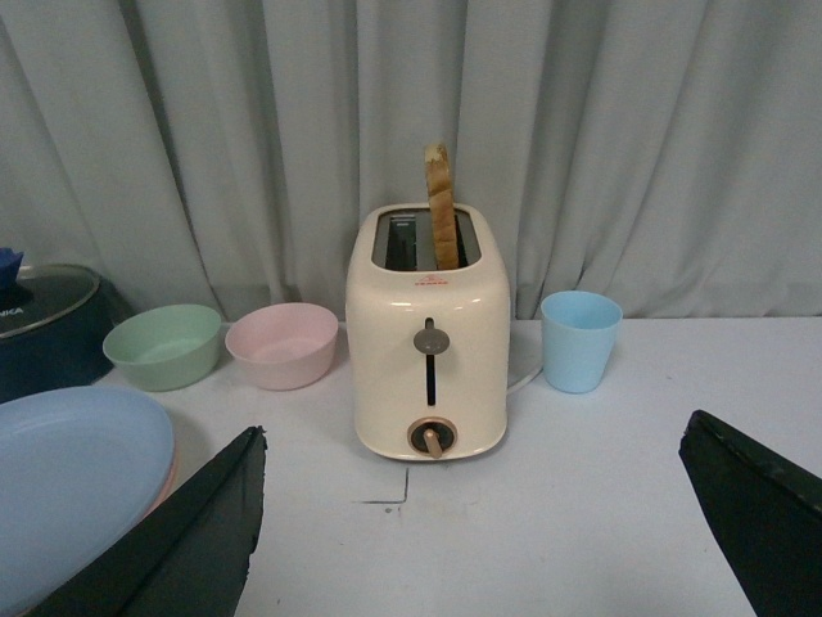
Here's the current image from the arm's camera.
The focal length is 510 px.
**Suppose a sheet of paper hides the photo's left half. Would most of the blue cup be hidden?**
no

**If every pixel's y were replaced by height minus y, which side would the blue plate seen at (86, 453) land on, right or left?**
left

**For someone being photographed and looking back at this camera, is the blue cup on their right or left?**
left

